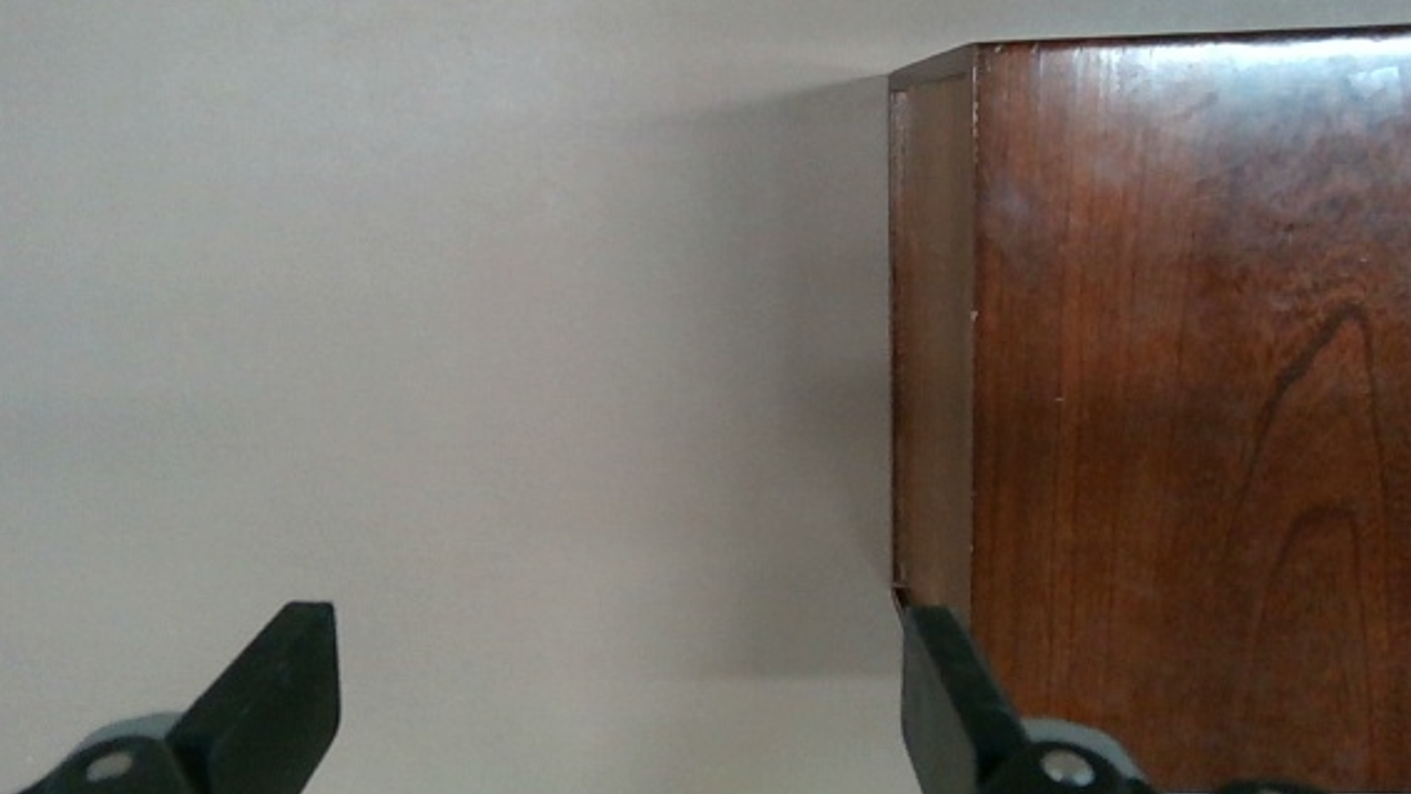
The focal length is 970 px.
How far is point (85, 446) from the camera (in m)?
0.67
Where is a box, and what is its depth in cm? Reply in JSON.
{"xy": [1193, 406], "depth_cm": 41.2}
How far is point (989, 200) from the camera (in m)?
0.40
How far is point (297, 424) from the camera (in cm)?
65.5
